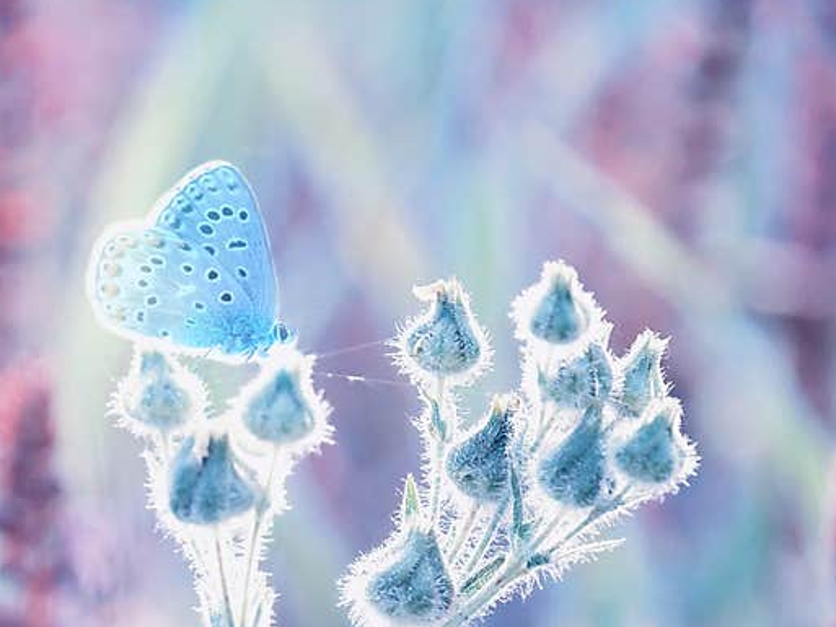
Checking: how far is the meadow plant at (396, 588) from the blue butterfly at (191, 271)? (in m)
I get 0.043 m.
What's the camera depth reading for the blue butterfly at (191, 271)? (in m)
I'd say 0.259 m.
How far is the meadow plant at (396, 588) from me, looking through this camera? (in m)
I'd say 0.231 m.
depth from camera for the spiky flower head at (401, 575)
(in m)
The depth is 0.231 m.
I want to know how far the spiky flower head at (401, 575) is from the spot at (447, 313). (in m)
~0.025 m
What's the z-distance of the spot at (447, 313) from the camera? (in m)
0.242 m, roughly.
